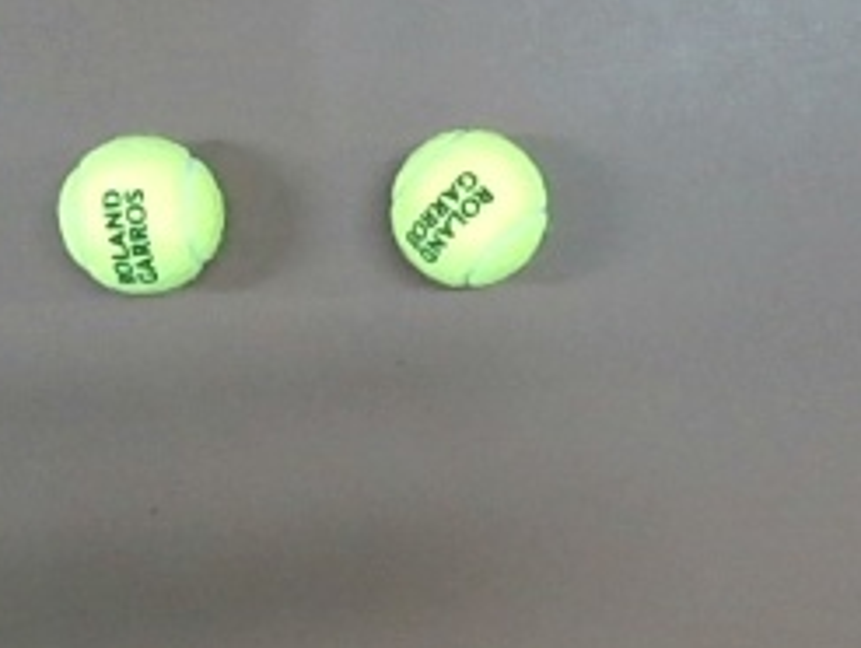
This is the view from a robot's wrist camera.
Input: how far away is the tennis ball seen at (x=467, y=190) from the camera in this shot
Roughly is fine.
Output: 57 cm
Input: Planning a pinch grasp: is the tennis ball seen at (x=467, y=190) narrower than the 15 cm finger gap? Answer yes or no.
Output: Yes
